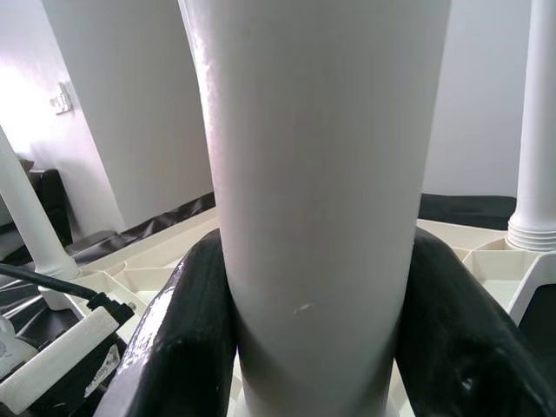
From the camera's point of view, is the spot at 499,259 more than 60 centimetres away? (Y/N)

N.

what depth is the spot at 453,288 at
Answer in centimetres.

6.0 centimetres.

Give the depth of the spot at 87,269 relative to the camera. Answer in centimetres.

54.1 centimetres.

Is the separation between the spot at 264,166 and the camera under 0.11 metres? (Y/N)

Y.

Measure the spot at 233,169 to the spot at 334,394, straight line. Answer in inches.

1.8 inches.

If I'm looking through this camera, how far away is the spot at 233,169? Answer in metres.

0.057 metres.

